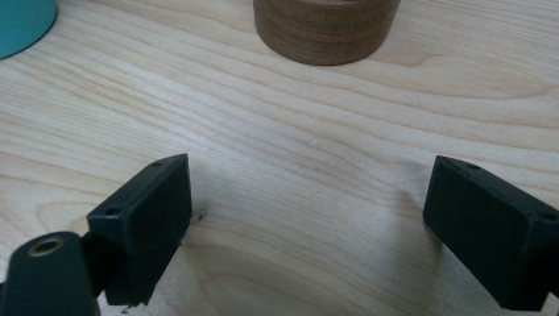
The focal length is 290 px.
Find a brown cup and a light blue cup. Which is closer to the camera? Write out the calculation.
Brown cup: pixel (323, 32), depth ≈ 11.7 cm
Light blue cup: pixel (28, 16), depth ≈ 13.7 cm
Compare the depths: 11.7 < 13.7
Closer: brown cup
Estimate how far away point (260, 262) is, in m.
0.094
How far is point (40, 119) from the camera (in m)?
0.121
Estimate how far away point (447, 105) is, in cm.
12.2
